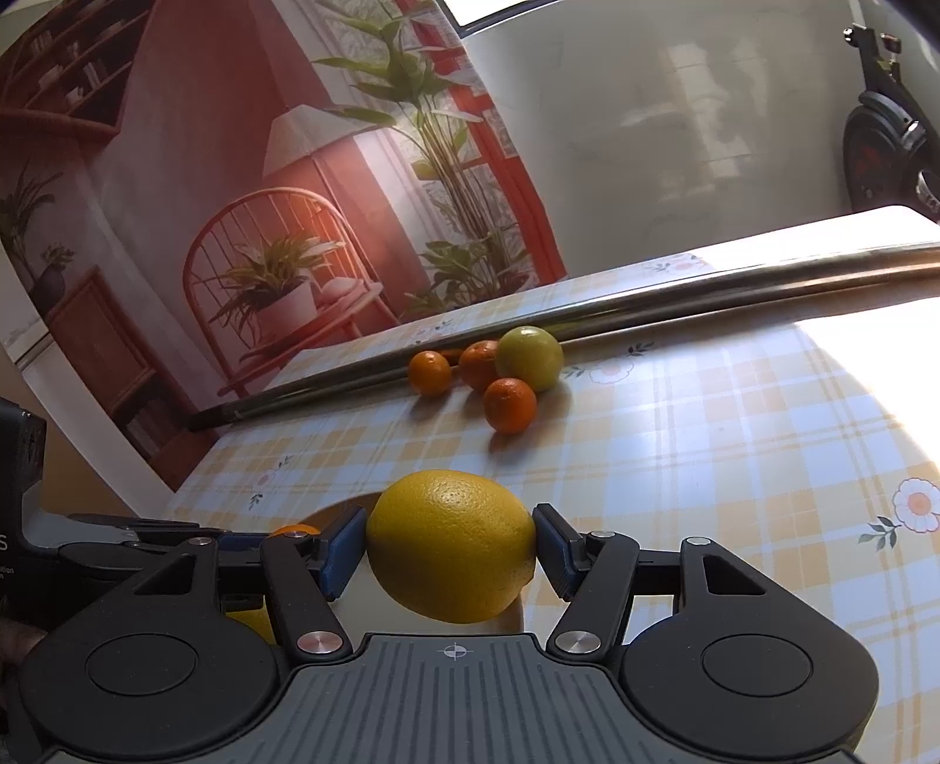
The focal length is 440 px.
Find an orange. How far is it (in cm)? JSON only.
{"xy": [510, 404], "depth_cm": 27.2}
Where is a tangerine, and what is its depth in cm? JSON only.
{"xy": [477, 362], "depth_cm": 32.7}
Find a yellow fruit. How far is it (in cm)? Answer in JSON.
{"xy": [448, 539], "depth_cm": 11.9}
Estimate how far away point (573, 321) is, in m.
0.324
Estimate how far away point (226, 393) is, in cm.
96.3
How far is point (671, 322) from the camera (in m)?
0.299
